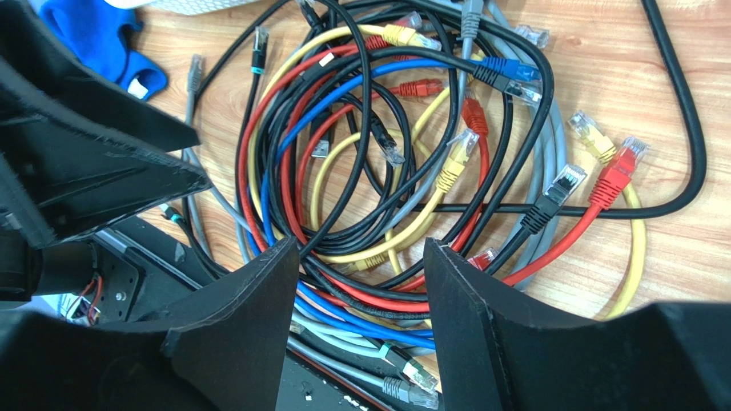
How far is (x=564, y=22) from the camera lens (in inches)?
9.94

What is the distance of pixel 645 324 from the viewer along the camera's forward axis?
0.036 meters

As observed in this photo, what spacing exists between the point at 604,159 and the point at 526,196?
0.163 feet

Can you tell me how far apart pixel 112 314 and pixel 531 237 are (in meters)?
0.453

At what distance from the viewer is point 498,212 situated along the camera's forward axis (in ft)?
0.801

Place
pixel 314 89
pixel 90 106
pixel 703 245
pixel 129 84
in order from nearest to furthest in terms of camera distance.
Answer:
pixel 703 245 < pixel 90 106 < pixel 314 89 < pixel 129 84

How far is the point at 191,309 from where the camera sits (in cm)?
7.7

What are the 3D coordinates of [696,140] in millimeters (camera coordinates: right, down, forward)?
(191, -37, 207)

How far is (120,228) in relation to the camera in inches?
18.71

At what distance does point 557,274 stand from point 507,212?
5.0cm

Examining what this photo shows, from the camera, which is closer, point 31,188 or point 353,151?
point 31,188

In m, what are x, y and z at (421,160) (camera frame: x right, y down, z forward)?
(0.046, -0.033, 0.281)

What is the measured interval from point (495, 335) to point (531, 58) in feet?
0.706

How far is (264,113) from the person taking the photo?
1.060 ft

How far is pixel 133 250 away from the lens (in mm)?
439

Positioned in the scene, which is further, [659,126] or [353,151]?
[353,151]

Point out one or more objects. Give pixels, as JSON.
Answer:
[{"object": "cables", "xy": [403, 171]}]

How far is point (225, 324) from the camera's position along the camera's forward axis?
0.072 m
